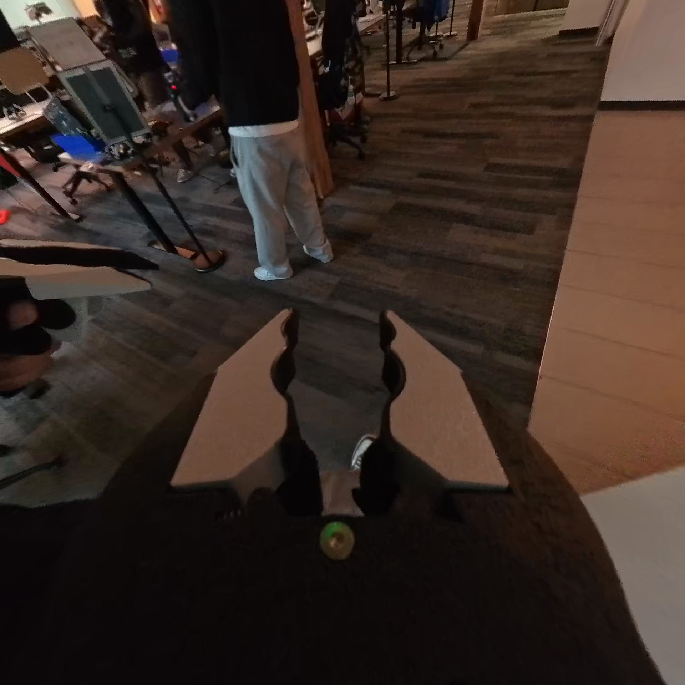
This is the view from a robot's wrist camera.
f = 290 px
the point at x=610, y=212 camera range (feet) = 6.1
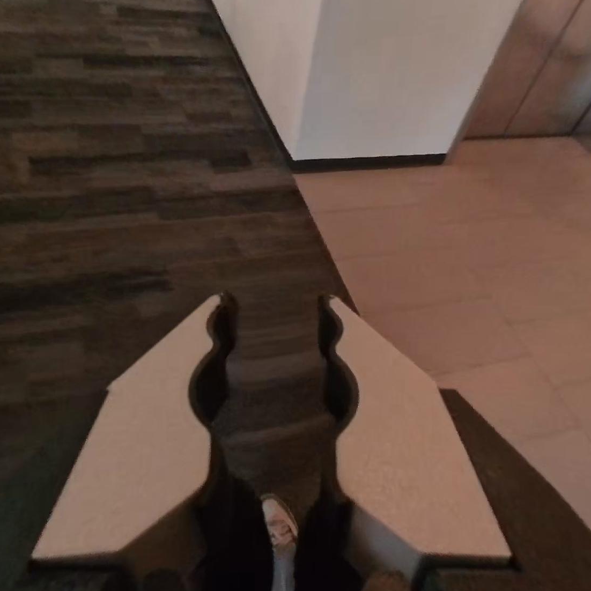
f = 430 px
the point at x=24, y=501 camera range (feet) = 0.2
